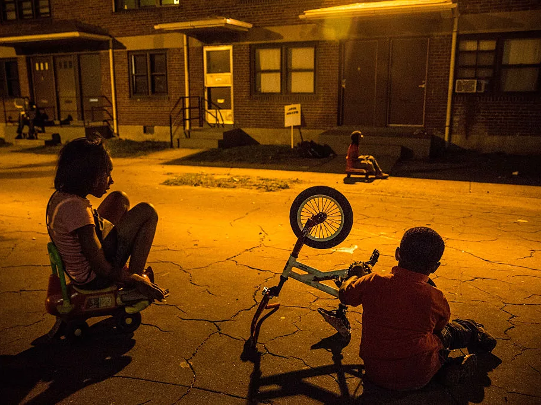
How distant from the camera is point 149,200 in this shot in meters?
8.81

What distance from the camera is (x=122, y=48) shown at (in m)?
18.4

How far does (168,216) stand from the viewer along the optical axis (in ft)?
24.9

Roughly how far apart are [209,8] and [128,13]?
3.62 meters

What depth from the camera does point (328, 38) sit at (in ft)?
49.7

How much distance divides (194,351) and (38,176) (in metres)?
9.90

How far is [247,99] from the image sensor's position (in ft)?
55.1

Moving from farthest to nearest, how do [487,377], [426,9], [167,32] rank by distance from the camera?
[167,32] > [426,9] > [487,377]

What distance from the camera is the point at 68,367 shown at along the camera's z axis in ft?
10.7

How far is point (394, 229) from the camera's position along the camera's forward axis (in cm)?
669

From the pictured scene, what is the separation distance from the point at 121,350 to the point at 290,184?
7004 millimetres

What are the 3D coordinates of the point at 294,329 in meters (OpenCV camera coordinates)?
(0.20, 1.06, 3.82)

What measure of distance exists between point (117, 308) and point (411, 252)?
226 cm

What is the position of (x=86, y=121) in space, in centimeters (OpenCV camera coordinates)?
(-792, -351, 1974)

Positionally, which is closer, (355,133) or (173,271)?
(173,271)

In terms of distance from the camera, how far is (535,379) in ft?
10.3

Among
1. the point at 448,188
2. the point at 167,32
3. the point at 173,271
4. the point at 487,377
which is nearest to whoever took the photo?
the point at 487,377

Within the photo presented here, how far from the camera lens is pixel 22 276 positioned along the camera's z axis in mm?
4944

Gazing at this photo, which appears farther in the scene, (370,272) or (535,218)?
(535,218)

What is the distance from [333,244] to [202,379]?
140cm

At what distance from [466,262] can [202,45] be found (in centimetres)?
1430

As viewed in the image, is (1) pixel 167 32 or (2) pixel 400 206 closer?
(2) pixel 400 206

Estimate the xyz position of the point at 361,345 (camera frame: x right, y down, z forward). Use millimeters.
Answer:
(595, 941, 3020)
